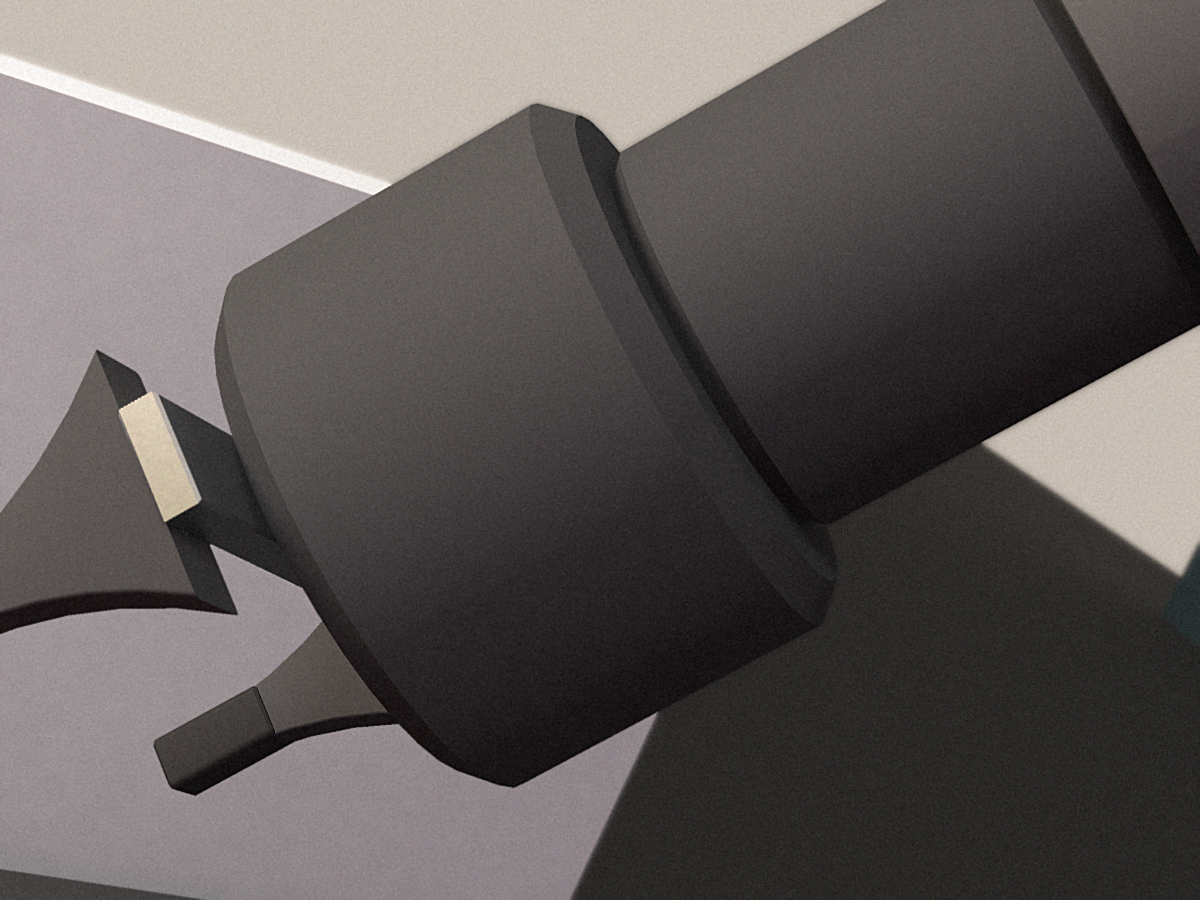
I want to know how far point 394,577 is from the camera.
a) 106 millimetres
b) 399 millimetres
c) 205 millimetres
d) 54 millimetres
b
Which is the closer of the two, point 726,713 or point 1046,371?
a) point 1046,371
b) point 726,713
a
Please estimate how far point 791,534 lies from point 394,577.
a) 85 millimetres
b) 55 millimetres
b
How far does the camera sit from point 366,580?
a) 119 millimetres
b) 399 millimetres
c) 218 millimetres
b
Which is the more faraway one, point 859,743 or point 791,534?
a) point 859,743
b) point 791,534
a
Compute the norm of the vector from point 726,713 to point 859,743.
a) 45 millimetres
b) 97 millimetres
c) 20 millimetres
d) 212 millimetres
d
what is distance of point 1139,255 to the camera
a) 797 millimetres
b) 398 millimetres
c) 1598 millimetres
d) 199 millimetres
b
